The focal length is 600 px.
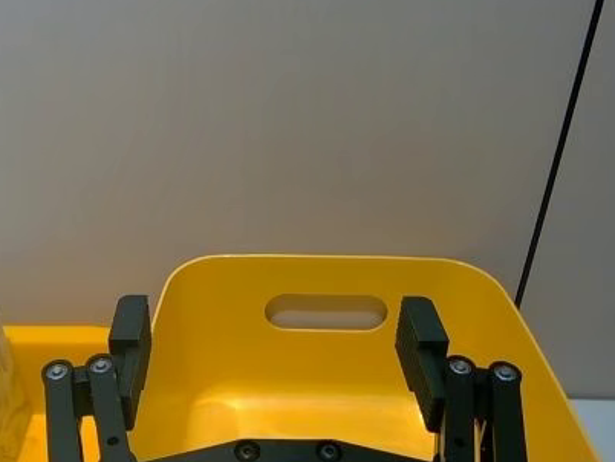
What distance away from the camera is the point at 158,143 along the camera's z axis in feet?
1.106

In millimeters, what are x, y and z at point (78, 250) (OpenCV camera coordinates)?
(-148, 13, 377)

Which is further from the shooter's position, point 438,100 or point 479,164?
point 479,164

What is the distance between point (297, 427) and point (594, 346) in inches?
8.23

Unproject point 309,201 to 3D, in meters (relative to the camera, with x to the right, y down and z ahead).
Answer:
(0.001, -0.018, 0.364)

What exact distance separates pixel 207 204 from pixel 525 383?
0.665 feet

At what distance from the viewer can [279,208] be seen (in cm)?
36.6

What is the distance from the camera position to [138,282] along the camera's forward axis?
39.4 centimetres

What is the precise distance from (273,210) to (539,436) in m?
0.184

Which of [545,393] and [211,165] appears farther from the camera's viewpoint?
[211,165]

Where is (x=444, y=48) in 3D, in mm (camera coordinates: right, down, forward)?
(70, -95, 314)

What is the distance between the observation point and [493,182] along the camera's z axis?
1.187 ft

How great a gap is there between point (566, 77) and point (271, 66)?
0.155m

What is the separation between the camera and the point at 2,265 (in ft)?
1.251

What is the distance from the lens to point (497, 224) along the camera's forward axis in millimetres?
378

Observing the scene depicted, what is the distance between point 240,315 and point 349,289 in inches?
2.89

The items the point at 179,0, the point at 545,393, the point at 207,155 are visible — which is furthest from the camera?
the point at 207,155

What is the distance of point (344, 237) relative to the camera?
38.0 centimetres

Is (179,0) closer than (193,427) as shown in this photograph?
Yes

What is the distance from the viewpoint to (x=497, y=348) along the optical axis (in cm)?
37.3

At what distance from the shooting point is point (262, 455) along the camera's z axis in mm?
123

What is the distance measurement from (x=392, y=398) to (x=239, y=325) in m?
0.122

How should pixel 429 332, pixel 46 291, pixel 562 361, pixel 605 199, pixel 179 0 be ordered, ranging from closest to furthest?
pixel 429 332
pixel 179 0
pixel 605 199
pixel 46 291
pixel 562 361
